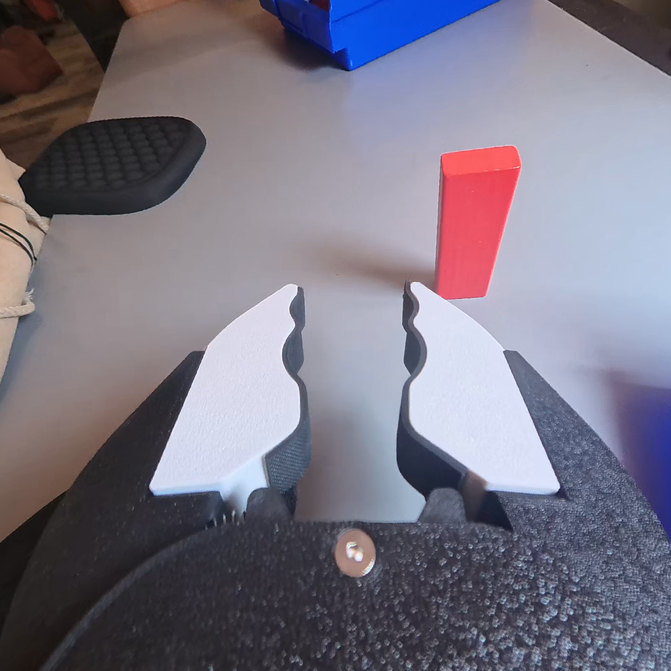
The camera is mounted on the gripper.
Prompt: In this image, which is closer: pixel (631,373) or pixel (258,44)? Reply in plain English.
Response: Pixel (631,373) is closest.

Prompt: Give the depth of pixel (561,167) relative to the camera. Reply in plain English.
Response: That's 23.7 cm.

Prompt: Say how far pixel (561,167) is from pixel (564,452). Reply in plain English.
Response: About 25.6 cm.

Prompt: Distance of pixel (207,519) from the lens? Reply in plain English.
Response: About 6.2 cm from the camera.

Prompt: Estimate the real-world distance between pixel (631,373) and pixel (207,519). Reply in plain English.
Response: Somewhere around 20.0 cm.

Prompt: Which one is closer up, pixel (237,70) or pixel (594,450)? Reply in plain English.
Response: Pixel (594,450) is closer.

